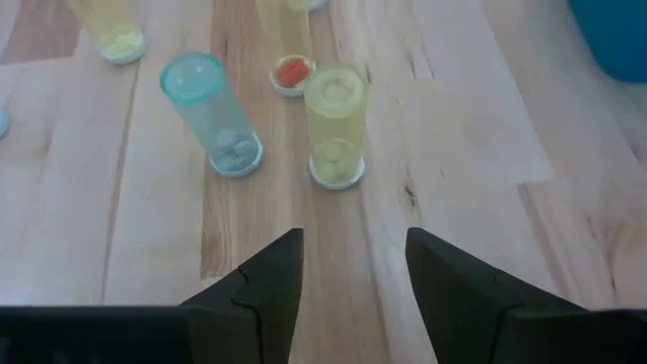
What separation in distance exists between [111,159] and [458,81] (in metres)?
0.20

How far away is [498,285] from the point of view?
6.7cm

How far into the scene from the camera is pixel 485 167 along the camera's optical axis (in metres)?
0.17

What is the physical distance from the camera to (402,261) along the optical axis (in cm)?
14.9

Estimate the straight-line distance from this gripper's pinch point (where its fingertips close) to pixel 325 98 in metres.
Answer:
0.05

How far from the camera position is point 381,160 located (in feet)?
0.56

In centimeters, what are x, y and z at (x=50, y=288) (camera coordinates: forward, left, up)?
(15.0, 12.6, -4.8)

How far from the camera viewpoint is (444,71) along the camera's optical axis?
19.0cm

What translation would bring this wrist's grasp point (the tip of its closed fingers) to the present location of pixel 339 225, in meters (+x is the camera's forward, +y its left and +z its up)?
(0.047, 0.004, -0.002)

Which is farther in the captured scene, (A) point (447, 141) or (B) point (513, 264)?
(A) point (447, 141)

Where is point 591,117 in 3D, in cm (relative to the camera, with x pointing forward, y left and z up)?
(17.5, -14.4, 3.5)

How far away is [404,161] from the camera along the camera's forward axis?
169 millimetres

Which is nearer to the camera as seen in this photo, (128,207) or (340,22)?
(128,207)

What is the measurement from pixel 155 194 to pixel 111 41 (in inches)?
4.00

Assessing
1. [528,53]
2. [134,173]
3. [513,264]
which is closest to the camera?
[513,264]

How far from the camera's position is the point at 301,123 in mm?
180

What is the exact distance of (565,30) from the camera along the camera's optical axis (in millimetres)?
199

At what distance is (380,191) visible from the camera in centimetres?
16.3

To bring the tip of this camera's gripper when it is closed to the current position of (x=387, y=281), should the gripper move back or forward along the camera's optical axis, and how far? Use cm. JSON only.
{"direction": "forward", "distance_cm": 3.7}

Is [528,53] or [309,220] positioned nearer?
[309,220]

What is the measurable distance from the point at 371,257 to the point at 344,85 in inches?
3.07

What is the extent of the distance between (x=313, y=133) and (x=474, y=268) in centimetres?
7.8

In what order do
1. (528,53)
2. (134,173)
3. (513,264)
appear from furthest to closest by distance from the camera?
(528,53) → (134,173) → (513,264)

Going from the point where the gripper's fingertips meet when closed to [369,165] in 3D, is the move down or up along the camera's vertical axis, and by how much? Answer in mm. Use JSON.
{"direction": "up", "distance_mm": 28}

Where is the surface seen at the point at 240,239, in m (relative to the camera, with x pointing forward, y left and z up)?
(0.156, 0.040, -0.026)

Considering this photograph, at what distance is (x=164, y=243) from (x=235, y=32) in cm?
13.6

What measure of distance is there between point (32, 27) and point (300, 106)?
19.3cm
